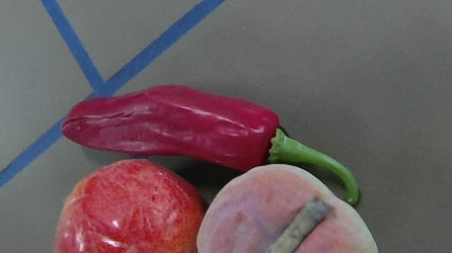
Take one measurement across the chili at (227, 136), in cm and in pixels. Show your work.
Real span ≈ 15.5 cm
Edge pixels: (78, 104), (333, 159)
Apparent span = sqrt((333 - 78)^2 + (159 - 104)^2) = 261 px
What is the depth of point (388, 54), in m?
0.247
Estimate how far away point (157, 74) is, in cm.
29.4
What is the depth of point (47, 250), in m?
0.312
